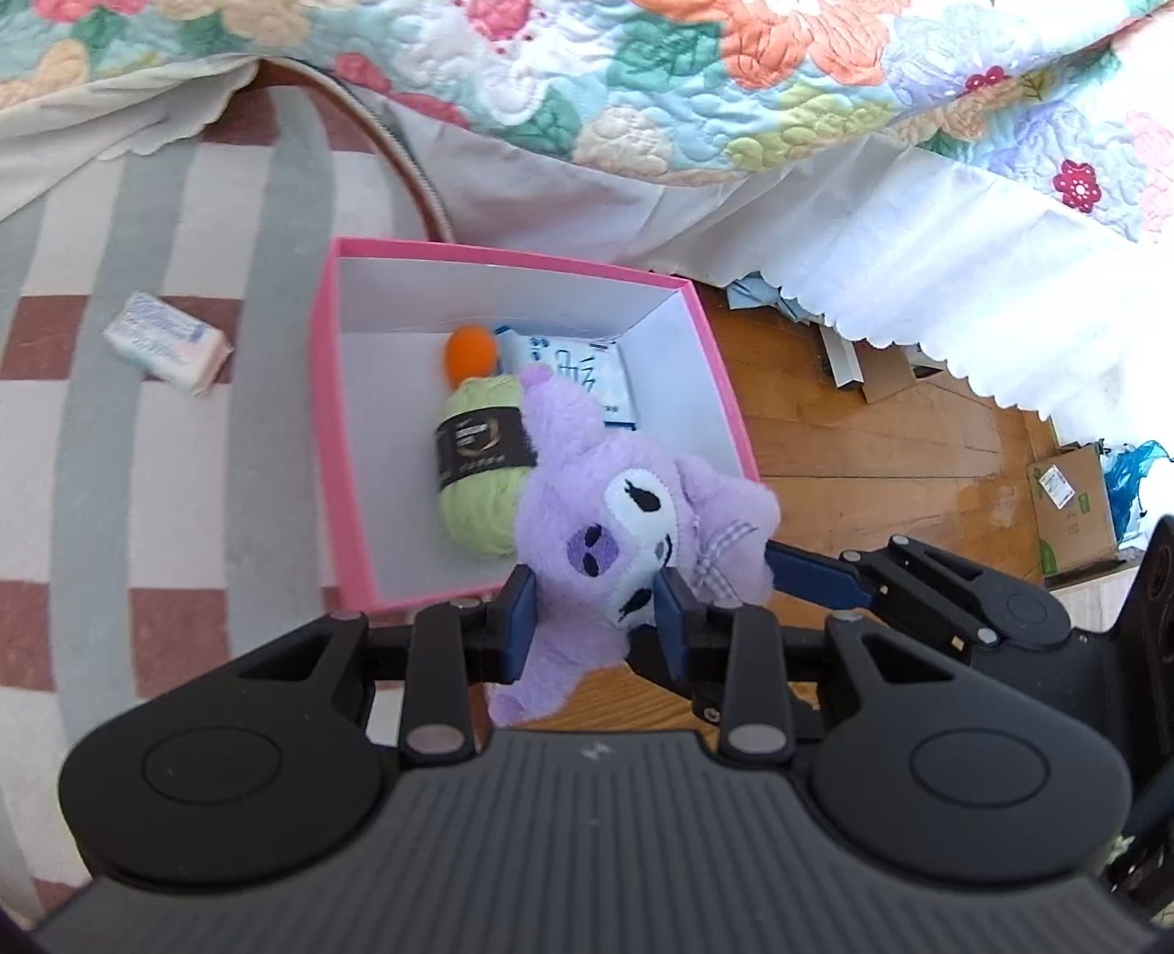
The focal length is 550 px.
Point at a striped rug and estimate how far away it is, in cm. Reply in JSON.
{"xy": [147, 514], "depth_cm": 25.7}
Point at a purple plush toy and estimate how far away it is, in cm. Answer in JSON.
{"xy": [624, 514], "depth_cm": 15.2}
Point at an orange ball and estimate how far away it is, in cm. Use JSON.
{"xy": [471, 352], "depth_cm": 38.5}
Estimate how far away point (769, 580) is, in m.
0.188
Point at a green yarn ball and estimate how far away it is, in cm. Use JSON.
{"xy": [478, 470], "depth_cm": 32.6}
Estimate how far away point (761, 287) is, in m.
0.591
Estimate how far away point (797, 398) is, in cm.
66.4
